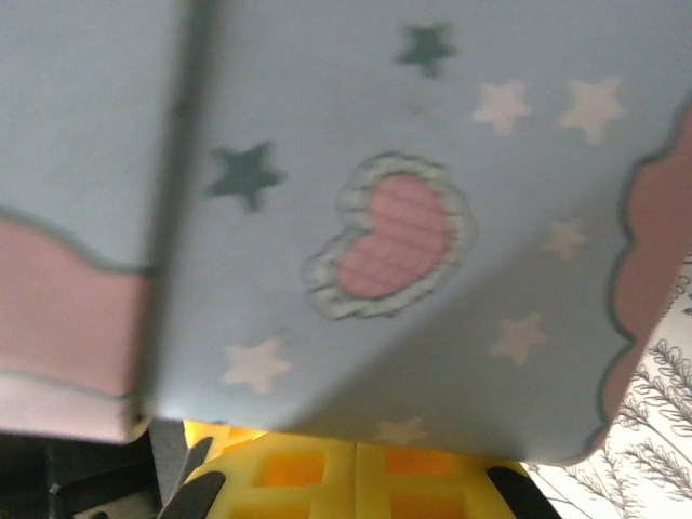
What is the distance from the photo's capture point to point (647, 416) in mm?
103

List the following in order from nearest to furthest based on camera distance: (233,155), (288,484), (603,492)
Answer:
(233,155), (288,484), (603,492)

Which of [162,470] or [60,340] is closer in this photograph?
[60,340]

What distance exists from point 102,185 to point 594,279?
0.200 ft

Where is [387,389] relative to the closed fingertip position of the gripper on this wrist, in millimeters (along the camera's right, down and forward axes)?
(4, -17, -34)

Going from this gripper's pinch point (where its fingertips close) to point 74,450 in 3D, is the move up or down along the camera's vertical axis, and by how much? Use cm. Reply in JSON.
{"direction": "down", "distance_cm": 2.6}

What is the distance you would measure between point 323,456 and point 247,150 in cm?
5.0

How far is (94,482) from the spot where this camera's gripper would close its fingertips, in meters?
0.103

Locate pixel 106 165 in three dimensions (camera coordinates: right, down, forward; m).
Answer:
(-0.027, -0.010, 0.047)

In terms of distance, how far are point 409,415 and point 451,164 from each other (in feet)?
0.115

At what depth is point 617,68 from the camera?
0.152 feet

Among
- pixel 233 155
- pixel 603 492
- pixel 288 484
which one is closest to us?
pixel 233 155

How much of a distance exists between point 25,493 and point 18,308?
179 millimetres

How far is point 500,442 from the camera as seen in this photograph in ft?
0.202

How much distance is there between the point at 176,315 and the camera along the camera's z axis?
53mm

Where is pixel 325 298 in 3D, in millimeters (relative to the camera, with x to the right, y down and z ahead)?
(-3, 5, 54)

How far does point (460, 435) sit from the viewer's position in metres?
0.061

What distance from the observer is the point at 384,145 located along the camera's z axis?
4.7 centimetres

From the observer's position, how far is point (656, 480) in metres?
0.101

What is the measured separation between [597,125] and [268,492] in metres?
0.063

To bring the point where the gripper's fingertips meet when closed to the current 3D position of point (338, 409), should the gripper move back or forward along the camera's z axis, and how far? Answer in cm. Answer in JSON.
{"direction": "back", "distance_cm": 3.4}

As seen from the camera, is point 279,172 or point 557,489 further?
point 557,489

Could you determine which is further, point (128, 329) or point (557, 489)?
point (557, 489)

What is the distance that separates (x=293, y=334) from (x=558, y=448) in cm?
4.3

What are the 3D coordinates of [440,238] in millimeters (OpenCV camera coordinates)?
(11, -3, 52)

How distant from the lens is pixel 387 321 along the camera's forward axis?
2.18 inches

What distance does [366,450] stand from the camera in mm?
67
